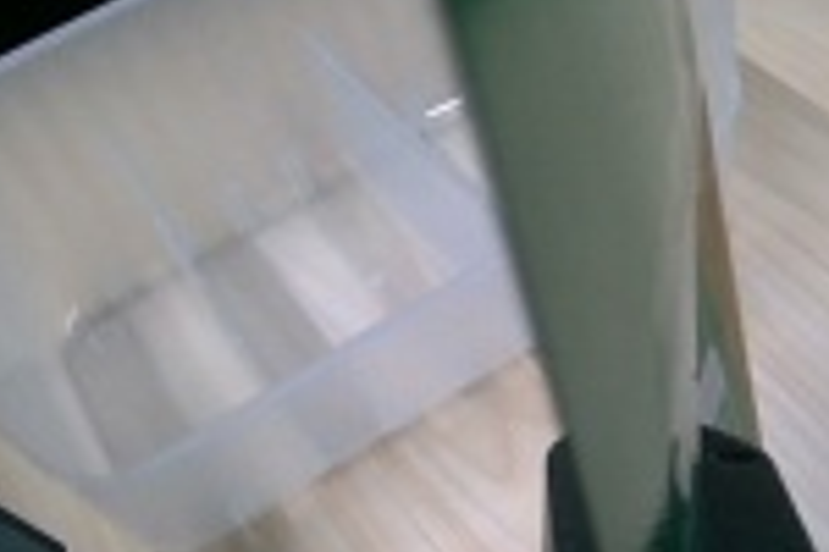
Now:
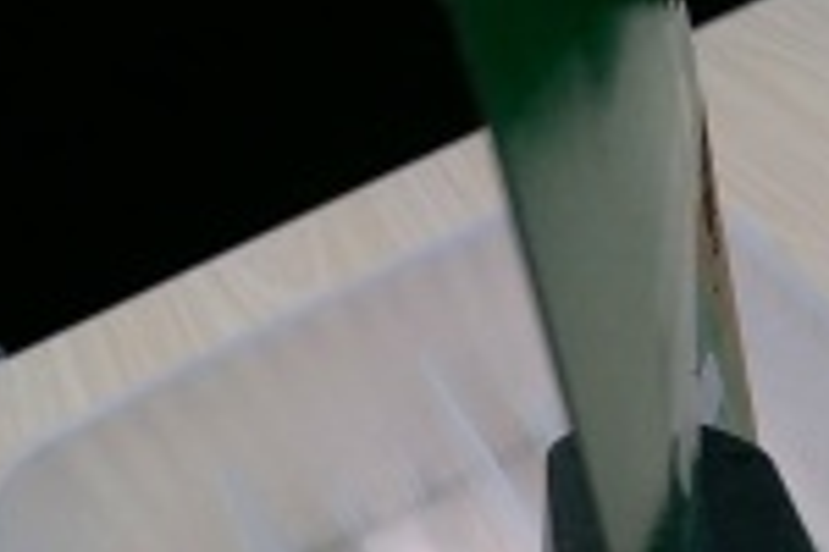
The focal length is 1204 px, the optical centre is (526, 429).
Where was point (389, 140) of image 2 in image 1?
hidden
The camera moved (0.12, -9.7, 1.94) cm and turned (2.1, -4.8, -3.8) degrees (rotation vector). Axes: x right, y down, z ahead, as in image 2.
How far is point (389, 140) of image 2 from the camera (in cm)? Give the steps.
Same point in image 1: hidden, so can't triangulate
Depth by eye ≈ 110.9 cm
